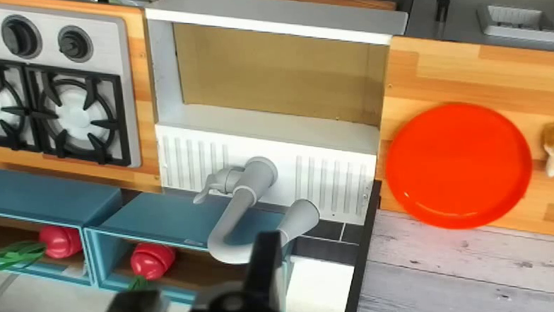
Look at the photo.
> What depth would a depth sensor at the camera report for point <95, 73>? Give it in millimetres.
804
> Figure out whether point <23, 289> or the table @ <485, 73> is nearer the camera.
table @ <485, 73>
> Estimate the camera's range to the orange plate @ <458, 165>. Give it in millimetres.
667
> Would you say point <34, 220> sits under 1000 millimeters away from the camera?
Yes
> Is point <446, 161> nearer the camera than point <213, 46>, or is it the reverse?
point <446, 161>
